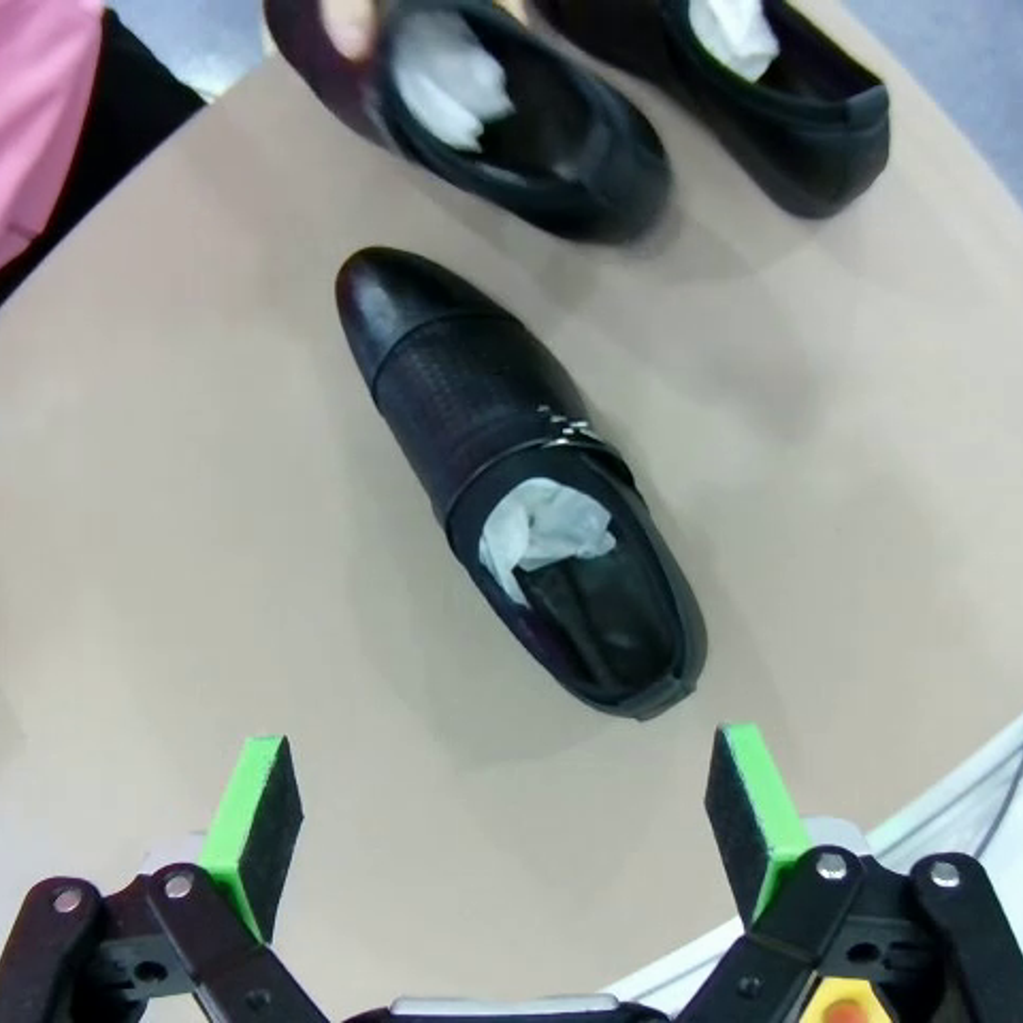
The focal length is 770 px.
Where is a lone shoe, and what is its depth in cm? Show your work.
Location: (525, 514)
Endpoints: (439, 519), (595, 436)
Size in pixels = sqrt((595 - 439)^2 + (519 - 436)^2) = 177 px
Physical size ≈ 7.4 cm
Distance from the camera = focal length * physical size / size in pixels = 770 * 7.4 / 177 = 32.2 cm
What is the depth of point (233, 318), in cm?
43.2
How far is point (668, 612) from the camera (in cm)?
32.8
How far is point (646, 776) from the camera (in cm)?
39.1
